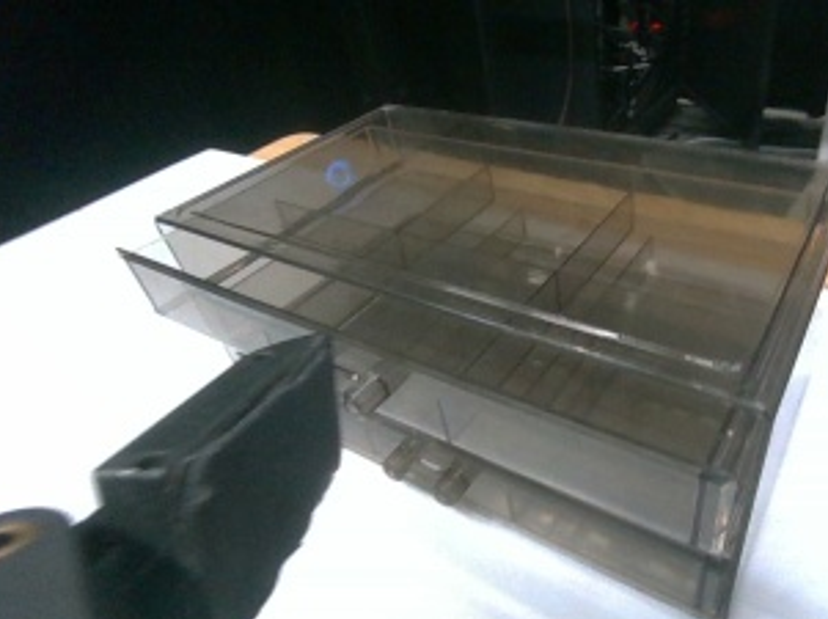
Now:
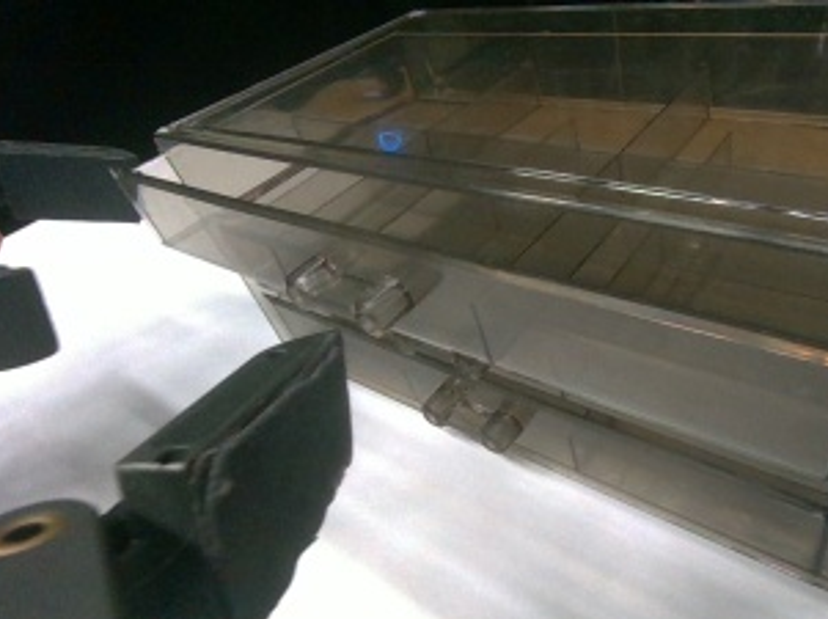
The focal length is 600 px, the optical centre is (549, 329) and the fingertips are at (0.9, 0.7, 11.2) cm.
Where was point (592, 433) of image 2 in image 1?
[526, 491]
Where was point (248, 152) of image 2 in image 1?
[241, 246]
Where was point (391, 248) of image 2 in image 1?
[372, 351]
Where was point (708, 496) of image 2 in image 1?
[616, 546]
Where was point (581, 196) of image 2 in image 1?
[514, 320]
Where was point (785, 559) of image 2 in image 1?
[674, 597]
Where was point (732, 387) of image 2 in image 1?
[628, 478]
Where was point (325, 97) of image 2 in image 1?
[303, 185]
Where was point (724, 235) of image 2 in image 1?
[616, 364]
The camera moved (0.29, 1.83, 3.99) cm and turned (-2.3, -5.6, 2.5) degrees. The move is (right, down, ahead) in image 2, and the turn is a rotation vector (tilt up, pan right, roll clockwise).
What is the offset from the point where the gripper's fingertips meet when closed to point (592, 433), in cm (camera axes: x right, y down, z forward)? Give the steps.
Same point in image 1: (526, 491)
Lens distortion: small
Corrected for the turn = (526, 491) rotated by (2.3, 5.6, -2.5) degrees = (591, 465)
Shift in y = 465 − 433 = 32 px
Pixels from centre = 465 − 329 = 136 px
Depth = (focal length × move down − pixels from centre × move ahead) ÷ shift = (600 × 1.83 − 136 × 3.99) ÷ 32 = (1098 − 542.64) ÷ 32 = 555.36 ÷ 32 = 17.4 cm
Right of the camera = (x − centre x) × depth ÷ focal length = (592 − 549) × 17.4 ÷ 600 = 1.2 cm
Down from the camera = (y − centre y) × depth ÷ focal length = (433 − 329) × 17.4 ÷ 600 = 3.0 cm
Offset = (right, down, depth) − fingertips = (1.2, 3.0, 17.4) − (0.9, 0.7, 11.2) = (0.3, 2.3, 6.2) cm
Between the fingers? no
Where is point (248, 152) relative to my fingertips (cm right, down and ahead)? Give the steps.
Same point in image 1: (241, 246)
Lens distortion: small
Corrected for the turn = (241, 246) rotated by (2.3, 5.6, -2.5) degrees = (307, 237)
Shift in y = 237 − 152 = 85 px
Pixels from centre = 237 − 329 = -92 px
Depth = (focal length × move down − pixels from centre × move ahead) ÷ shift = (600 × 1.83 − (-92) × 3.99) ÷ 85 = (1098 − (-367.08)) ÷ 85 = 1465.08 ÷ 85 = 17.2 cm
Right of the camera = (x − centre x) × depth ÷ focal length = (248 − 549) × 17.2 ÷ 600 = -8.6 cm
Down from the camera = (y − centre y) × depth ÷ focal length = (152 − 329) × 17.2 ÷ 600 = -5.1 cm
Offset = (right, down, depth) − fingertips = (-8.6, -5.1, 17.2) − (0.9, 0.7, 11.2) = (-9.5, -5.8, 6.0) cm
Between the fingers? no
